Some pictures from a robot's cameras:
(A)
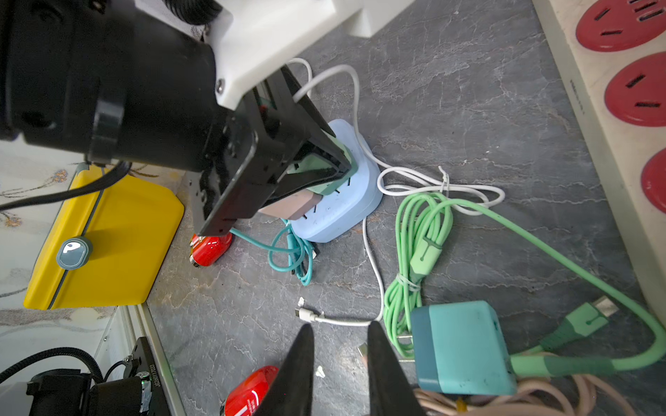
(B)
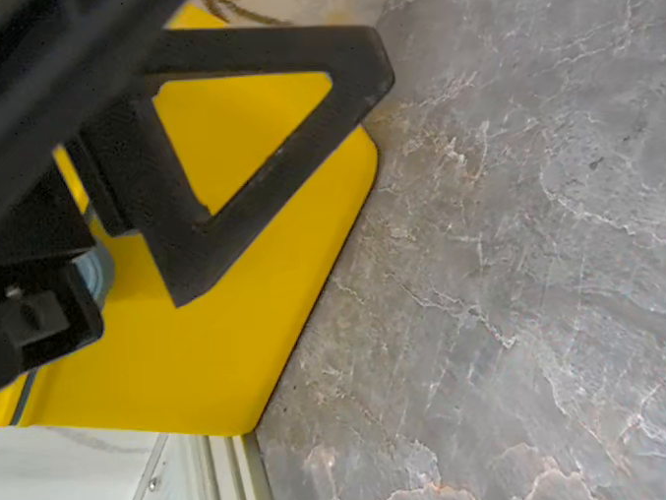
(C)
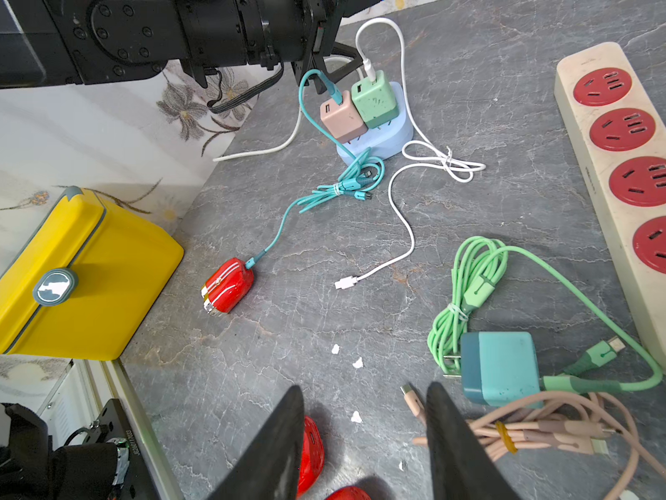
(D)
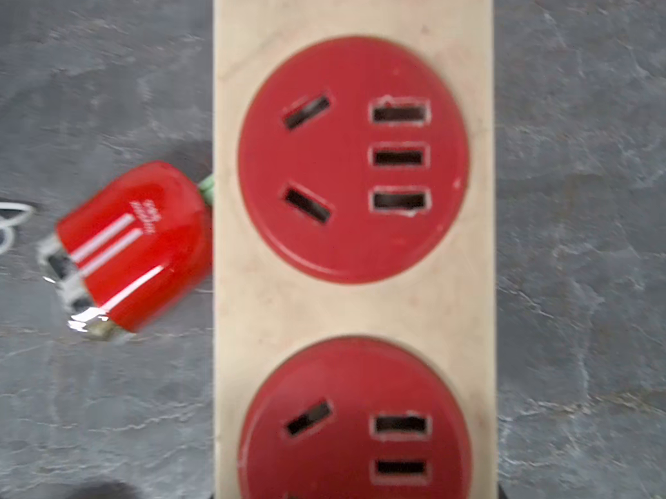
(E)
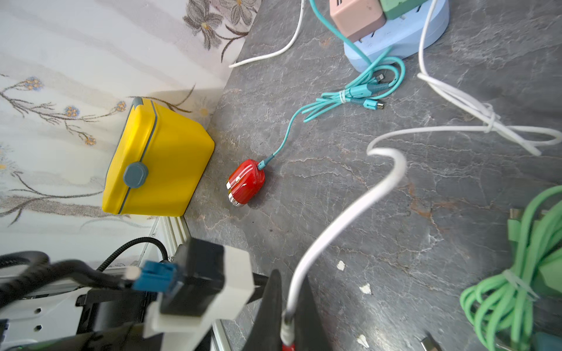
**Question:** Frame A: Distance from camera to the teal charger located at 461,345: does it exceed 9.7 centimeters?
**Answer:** Yes

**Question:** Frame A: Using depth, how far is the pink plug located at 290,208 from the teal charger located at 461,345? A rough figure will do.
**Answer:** 14 centimeters

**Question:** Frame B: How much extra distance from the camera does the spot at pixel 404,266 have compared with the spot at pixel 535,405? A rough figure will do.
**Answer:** 11 centimeters

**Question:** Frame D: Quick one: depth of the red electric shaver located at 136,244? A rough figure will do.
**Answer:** 18 centimeters

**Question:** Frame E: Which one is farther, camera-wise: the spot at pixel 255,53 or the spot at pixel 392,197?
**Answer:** The spot at pixel 255,53

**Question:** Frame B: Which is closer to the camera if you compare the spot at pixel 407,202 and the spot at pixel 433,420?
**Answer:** The spot at pixel 433,420

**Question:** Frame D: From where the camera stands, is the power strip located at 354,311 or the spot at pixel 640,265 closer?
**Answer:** The power strip located at 354,311

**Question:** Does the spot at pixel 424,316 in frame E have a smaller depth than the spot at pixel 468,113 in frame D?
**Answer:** No

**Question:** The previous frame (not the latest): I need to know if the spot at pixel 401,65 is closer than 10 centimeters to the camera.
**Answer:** Yes

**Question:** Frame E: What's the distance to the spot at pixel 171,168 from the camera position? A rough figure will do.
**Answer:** 43 centimeters

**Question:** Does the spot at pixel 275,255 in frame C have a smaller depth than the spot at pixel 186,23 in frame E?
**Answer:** Yes

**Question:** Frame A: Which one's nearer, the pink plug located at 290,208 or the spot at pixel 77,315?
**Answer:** The pink plug located at 290,208

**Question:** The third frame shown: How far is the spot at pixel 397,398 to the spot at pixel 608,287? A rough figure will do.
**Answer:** 18 centimeters

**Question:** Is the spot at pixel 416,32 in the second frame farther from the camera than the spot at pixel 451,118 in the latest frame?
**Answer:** Yes

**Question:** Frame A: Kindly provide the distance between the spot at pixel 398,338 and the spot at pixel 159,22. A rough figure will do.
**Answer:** 20 centimeters

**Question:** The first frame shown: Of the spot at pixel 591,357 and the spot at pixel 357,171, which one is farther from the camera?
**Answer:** The spot at pixel 357,171

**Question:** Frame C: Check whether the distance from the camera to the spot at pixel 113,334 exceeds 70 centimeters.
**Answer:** No

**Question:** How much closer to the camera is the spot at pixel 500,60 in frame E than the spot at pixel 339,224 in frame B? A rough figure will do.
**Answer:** 23 centimeters

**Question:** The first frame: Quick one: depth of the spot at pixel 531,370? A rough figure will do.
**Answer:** 11 centimeters

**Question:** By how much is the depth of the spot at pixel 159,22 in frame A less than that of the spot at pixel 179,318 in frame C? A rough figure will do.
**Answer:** 38 centimeters

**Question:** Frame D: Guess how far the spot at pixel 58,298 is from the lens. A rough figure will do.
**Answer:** 21 centimeters

